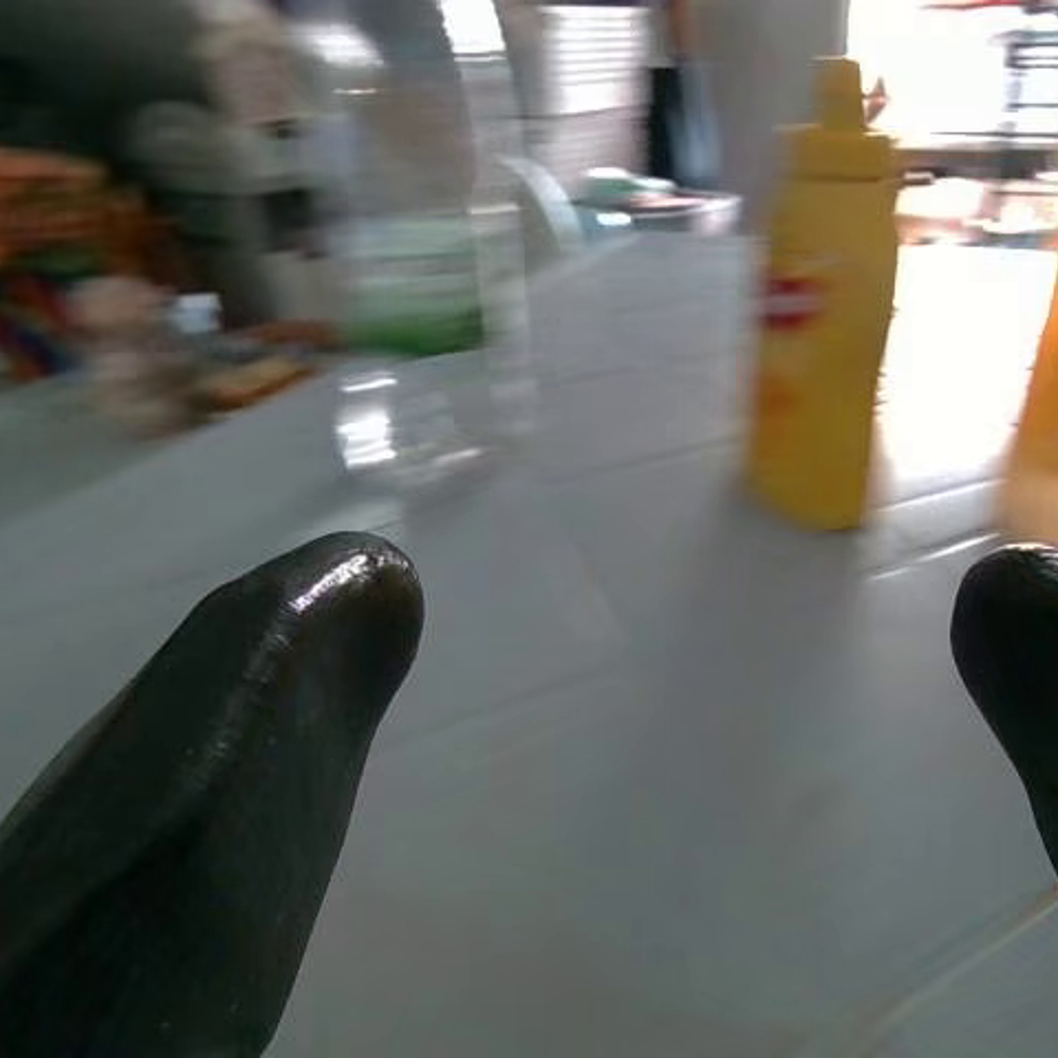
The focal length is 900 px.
the yellow mustard bottle at x=834, y=243 measured length (centimetres) ... 15.1
depth reading for the yellow mustard bottle at x=834, y=243 (centimetres) ... 28.9
